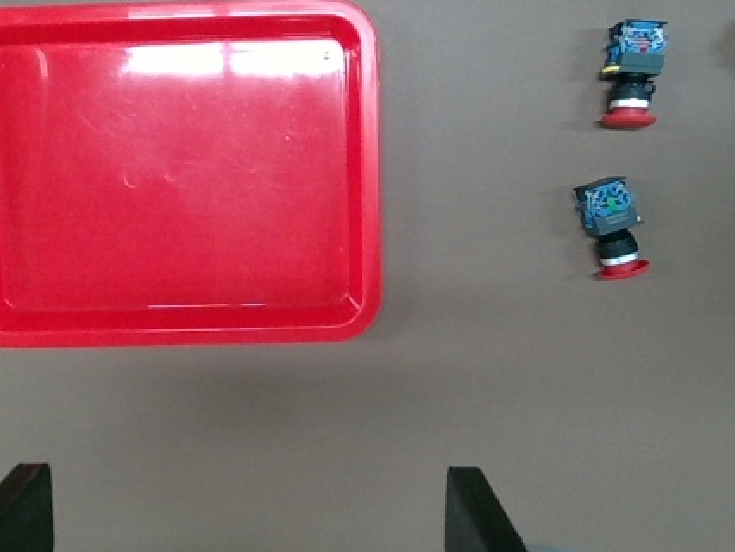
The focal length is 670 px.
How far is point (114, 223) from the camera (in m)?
0.547
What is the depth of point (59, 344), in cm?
53.5
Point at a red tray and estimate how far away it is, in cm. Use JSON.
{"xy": [168, 161], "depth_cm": 54.0}
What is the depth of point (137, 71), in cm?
53.1
